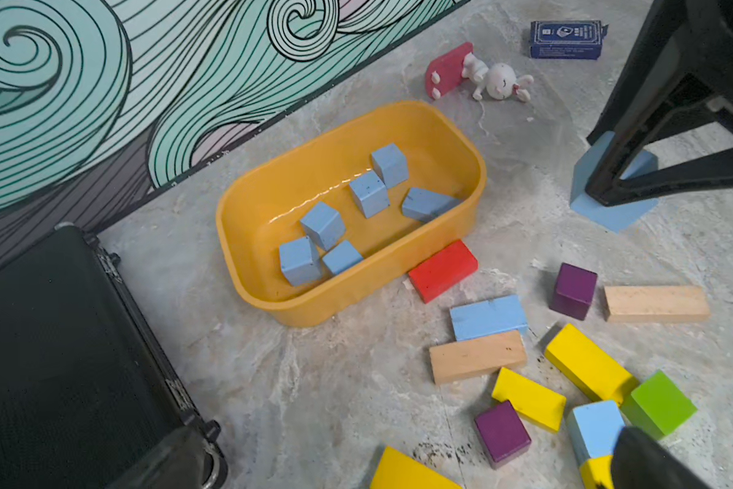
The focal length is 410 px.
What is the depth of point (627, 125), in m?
0.153
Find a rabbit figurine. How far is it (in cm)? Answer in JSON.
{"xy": [500, 80], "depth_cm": 50.8}
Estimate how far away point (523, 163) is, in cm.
46.7
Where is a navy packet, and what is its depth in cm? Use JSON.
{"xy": [566, 39], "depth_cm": 55.9}
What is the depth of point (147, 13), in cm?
45.8
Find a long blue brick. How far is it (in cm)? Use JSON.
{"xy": [487, 316], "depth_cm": 35.1}
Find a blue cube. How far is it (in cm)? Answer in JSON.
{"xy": [595, 427], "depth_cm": 27.7}
